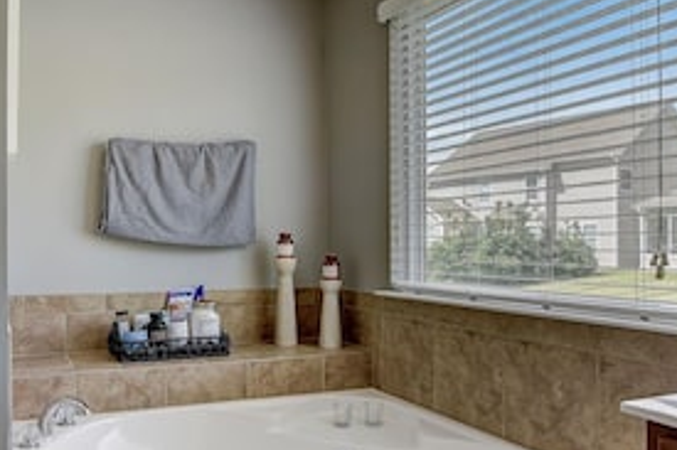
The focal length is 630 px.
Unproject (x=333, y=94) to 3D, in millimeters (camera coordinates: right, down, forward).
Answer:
(-52, -601, 2967)

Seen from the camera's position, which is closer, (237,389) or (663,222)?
(663,222)

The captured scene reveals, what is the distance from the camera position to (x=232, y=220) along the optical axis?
2.70 metres

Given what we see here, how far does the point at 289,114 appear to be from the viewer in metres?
2.94

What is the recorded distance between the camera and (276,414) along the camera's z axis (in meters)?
2.24

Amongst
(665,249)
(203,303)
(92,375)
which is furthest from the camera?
(203,303)

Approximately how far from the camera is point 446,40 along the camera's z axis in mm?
2375

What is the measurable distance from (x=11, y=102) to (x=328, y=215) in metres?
1.68

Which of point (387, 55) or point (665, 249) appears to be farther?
point (387, 55)

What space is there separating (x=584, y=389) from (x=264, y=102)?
1775 millimetres

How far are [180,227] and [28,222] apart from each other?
62 cm

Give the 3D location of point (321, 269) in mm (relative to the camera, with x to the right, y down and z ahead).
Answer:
(-106, 207, 2943)

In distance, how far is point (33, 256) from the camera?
7.78ft

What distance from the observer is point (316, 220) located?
117 inches

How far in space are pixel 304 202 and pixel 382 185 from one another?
0.45m

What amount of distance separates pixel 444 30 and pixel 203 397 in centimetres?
159

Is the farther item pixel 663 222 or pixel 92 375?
pixel 92 375

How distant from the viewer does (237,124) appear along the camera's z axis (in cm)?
281

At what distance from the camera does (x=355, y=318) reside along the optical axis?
276cm

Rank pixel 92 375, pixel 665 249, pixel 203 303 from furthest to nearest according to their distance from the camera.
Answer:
pixel 203 303, pixel 92 375, pixel 665 249

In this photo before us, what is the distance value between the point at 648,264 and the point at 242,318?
161cm

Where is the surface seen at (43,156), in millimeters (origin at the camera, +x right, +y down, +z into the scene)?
(-1215, -283, 2401)

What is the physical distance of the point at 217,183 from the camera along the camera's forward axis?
2.68 metres
